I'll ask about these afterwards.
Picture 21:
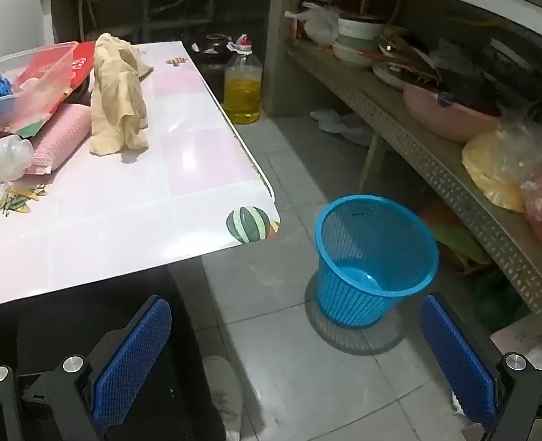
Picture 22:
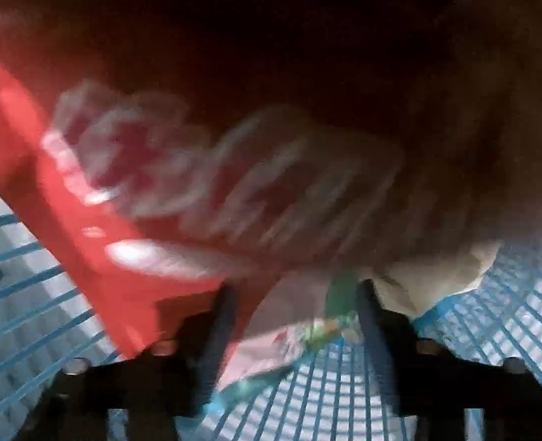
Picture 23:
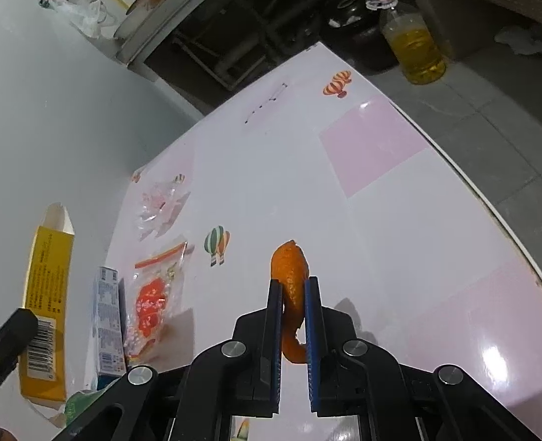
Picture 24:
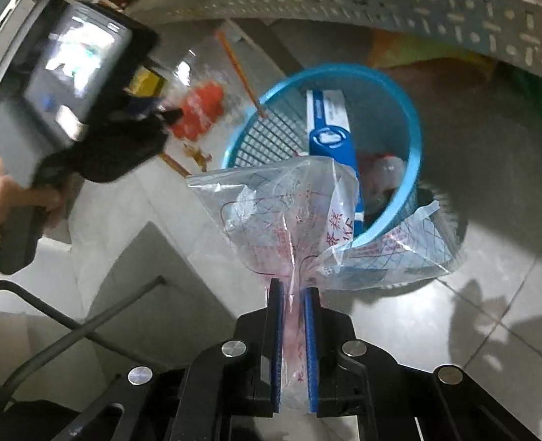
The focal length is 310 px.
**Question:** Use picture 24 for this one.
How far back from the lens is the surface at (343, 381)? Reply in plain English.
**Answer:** Approximately 69 mm.

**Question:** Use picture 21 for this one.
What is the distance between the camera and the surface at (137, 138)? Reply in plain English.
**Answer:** I'd estimate 256 mm.

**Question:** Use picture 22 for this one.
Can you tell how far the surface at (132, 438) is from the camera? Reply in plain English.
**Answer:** Roughly 44 mm from the viewpoint.

